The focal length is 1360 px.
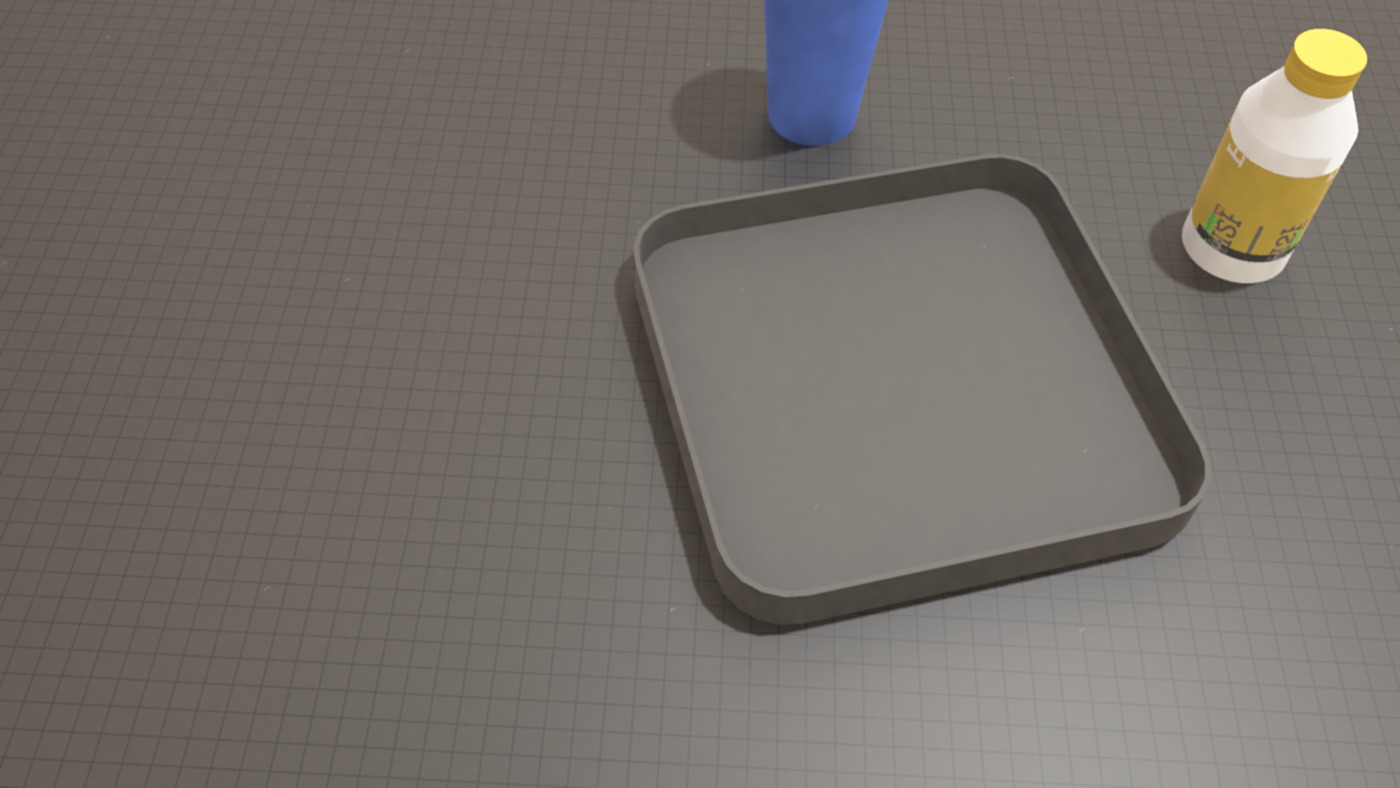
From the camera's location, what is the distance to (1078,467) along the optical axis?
59.7cm

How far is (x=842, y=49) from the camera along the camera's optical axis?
0.658m

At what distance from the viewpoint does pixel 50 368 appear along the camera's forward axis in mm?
622

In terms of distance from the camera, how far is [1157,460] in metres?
0.600

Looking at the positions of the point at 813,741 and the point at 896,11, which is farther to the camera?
the point at 896,11

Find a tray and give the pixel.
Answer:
[907,387]

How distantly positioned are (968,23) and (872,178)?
0.542ft

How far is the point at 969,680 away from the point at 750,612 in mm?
91

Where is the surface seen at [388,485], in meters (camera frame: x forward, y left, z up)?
(0.589, 0.135, -0.040)

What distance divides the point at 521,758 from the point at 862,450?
0.198 meters

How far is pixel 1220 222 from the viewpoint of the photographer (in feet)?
2.120

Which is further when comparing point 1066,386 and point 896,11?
point 896,11

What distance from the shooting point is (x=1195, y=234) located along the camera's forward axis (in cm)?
66.6

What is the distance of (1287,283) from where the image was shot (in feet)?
2.185

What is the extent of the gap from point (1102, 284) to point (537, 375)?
268 mm

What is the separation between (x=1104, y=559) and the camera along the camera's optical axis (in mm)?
574

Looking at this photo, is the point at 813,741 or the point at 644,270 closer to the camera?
the point at 813,741

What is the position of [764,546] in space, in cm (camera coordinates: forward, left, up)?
(57.1, -2.7, -6.4)
